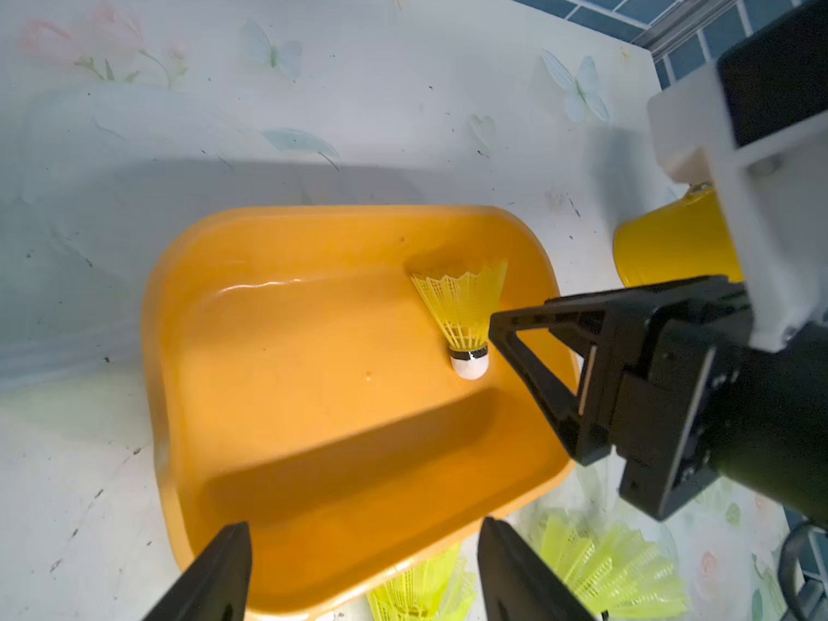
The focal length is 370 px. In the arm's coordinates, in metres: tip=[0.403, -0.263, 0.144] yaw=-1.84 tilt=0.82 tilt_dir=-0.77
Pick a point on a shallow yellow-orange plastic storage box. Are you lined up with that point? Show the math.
Shallow yellow-orange plastic storage box: at (326, 436)
Where the gripper would land if lowered straight down: (261, 464)
Gap right in the picture ≈ 0.039 m
Gap up in the picture ≈ 0.012 m
Picture right, in the arm's axes = (cos(yaw), sin(yaw)) = (cos(-1.84), sin(-1.84)) = (-0.266, -0.964)
Picture up, in the arm's axes = (-sin(yaw), cos(yaw)) = (0.964, -0.266)
Move = gap right * picture right + gap up * picture up = 0.039 * (-0.266, -0.964) + 0.012 * (0.964, -0.266) = (0.001, -0.041) m
Target = tip + move = (0.403, -0.263) + (0.001, -0.041) = (0.404, -0.304) m
Distance to move = sqrt(0.001^2 + (-0.041)^2) = 0.041 m
Lined up (within 0.02 m)? 0.041 >= 0.02, so no
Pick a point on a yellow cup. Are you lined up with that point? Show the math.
Yellow cup: at (672, 245)
Where the gripper would land if lowered straight down: (261, 464)
Gap right in the picture ≈ 0.369 m
Gap up in the picture ≈ 0.169 m
Picture right, in the arm's axes = (cos(yaw), sin(yaw)) = (cos(-1.84), sin(-1.84)) = (-0.266, -0.964)
Picture up, in the arm's axes = (-sin(yaw), cos(yaw)) = (0.964, -0.266)
Move = gap right * picture right + gap up * picture up = 0.369 * (-0.266, -0.964) + 0.169 * (0.964, -0.266) = (0.065, -0.401) m
Target = tip + move = (0.403, -0.263) + (0.065, -0.401) = (0.468, -0.664) m
Distance to move = sqrt(0.065^2 + (-0.401)^2) = 0.406 m
Lined up (within 0.02 m)? 0.406 >= 0.02, so no
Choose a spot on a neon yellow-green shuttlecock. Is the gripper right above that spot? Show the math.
Neon yellow-green shuttlecock: at (617, 573)
Where the gripper would land if lowered straight down: (261, 464)
Gap right in the picture ≈ 0.256 m
Gap up in the picture ≈ -0.084 m
Picture right, in the arm's axes = (cos(yaw), sin(yaw)) = (cos(-1.84), sin(-1.84)) = (-0.266, -0.964)
Picture up, in the arm's axes = (-sin(yaw), cos(yaw)) = (0.964, -0.266)
Move = gap right * picture right + gap up * picture up = 0.256 * (-0.266, -0.964) + (-0.084) * (0.964, -0.266) = (-0.149, -0.224) m
Target = tip + move = (0.403, -0.263) + (-0.149, -0.224) = (0.254, -0.487) m
Distance to move = sqrt((-0.149)^2 + (-0.224)^2) = 0.269 m
Lined up (within 0.02 m)? 0.269 >= 0.02, so no
